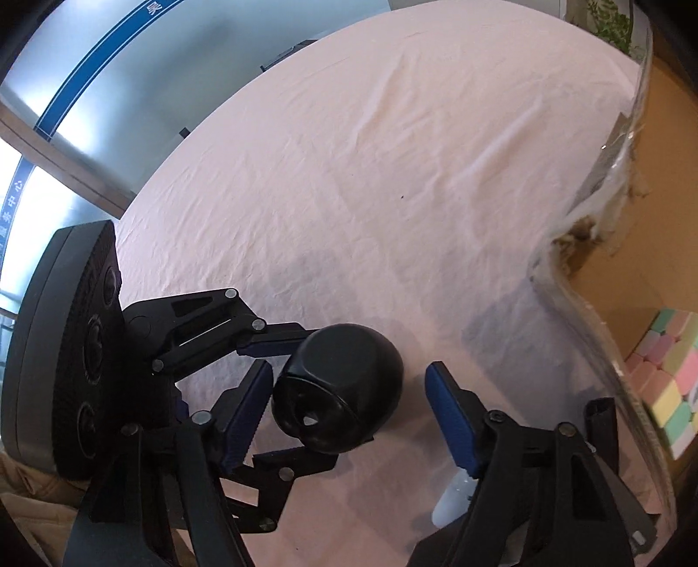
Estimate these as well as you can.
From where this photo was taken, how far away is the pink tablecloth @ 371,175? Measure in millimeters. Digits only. 189
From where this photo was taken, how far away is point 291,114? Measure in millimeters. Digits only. 256
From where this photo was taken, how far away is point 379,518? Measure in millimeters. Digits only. 122
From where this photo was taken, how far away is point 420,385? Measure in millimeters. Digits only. 140
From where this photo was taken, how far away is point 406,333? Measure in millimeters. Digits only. 151
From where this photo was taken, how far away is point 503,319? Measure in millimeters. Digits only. 132
